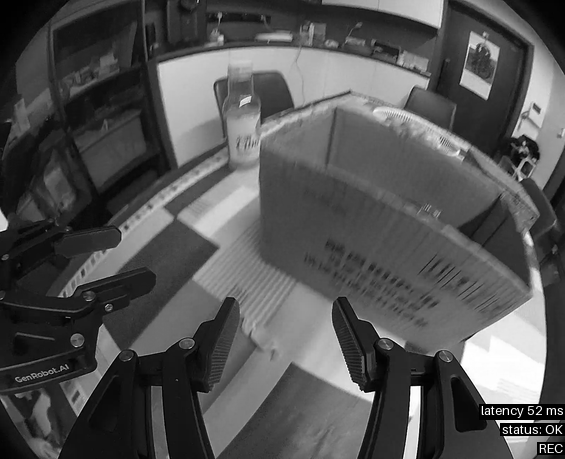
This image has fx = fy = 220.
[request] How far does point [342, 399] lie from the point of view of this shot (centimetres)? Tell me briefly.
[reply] 16.8 centimeters.
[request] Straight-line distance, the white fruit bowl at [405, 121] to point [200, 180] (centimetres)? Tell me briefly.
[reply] Straight line: 54.9 centimeters.
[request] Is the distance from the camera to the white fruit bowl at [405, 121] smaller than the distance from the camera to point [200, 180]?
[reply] No
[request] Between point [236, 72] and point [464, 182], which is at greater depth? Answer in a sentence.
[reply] The farther one is point [236, 72].
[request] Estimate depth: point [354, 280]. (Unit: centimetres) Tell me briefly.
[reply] Close to 18.0 centimeters.
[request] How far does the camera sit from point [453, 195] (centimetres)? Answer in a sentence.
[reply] It's 19.5 centimeters away.
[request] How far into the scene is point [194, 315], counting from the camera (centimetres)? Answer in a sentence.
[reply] Its depth is about 21.6 centimeters.
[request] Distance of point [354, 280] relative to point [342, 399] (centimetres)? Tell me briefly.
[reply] About 12.1 centimeters apart.
